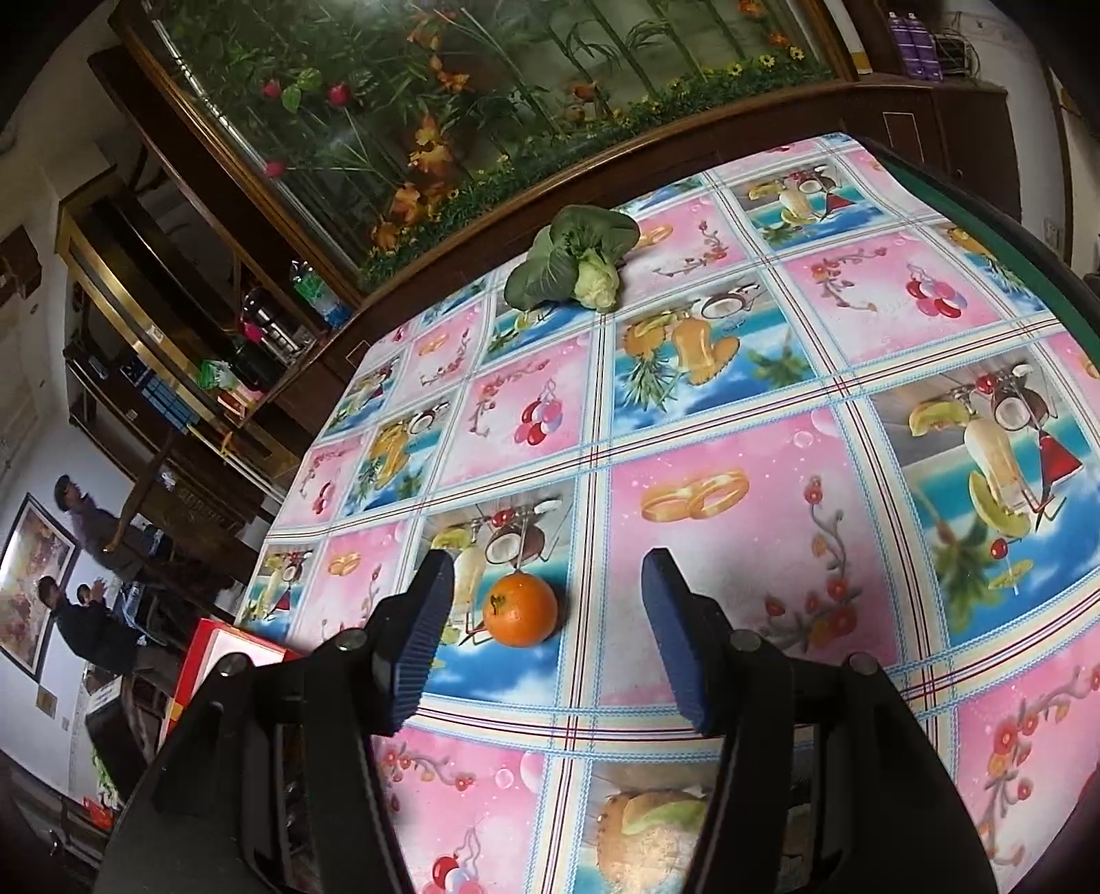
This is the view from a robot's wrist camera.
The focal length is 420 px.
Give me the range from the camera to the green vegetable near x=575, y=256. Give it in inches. Its depth is about 13.1 inches.
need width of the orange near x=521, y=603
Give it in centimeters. Close to 3.3 centimeters.
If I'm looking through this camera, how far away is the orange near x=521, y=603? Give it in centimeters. Close to 17.6 centimeters.
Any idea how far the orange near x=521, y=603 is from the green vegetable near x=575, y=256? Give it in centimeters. It comes to 28.3 centimeters.
